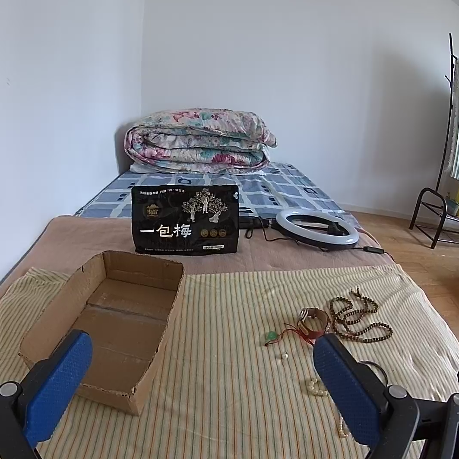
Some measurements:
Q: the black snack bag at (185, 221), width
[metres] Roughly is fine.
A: 0.15 m
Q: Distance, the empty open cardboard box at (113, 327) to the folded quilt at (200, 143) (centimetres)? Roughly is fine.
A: 107 cm
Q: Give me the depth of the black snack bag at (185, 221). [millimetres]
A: 582 mm
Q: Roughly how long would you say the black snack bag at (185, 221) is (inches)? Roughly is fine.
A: 9 in
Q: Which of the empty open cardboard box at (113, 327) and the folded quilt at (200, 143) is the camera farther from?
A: the folded quilt
